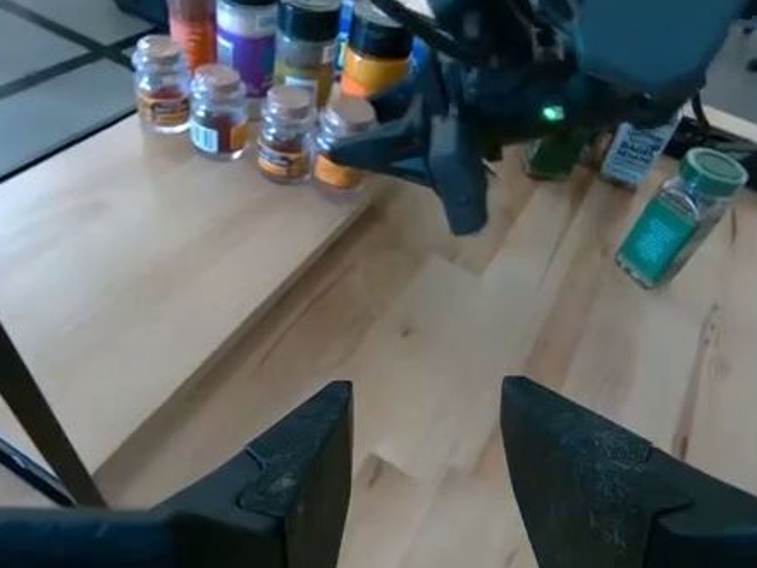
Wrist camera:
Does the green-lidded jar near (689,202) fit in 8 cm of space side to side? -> yes
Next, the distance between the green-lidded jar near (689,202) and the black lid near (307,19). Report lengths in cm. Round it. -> Looks like 30 cm.
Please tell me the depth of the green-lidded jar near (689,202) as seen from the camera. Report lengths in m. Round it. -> Roughly 0.41 m from the viewpoint.
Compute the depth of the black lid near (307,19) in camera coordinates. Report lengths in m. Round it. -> Looks like 0.37 m.
